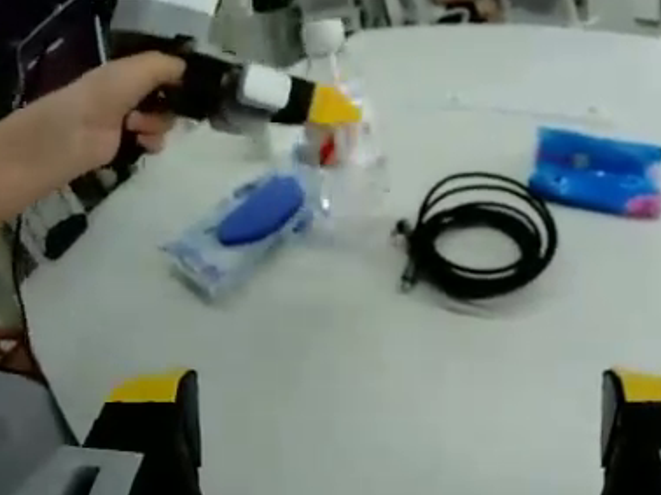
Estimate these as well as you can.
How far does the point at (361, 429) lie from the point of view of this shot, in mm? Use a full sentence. From where the picture was taken, the point at (361, 429) is about 196 millimetres away.
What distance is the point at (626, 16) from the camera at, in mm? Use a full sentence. The distance from the camera to the point at (626, 16) comes out to 1640 millimetres.
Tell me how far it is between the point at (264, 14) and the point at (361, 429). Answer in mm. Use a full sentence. The Euclidean distance from the point at (264, 14) to the point at (361, 429) measures 3826 millimetres.
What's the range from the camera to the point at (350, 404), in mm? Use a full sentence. The estimated depth of the point at (350, 404) from the camera is 210 millimetres.
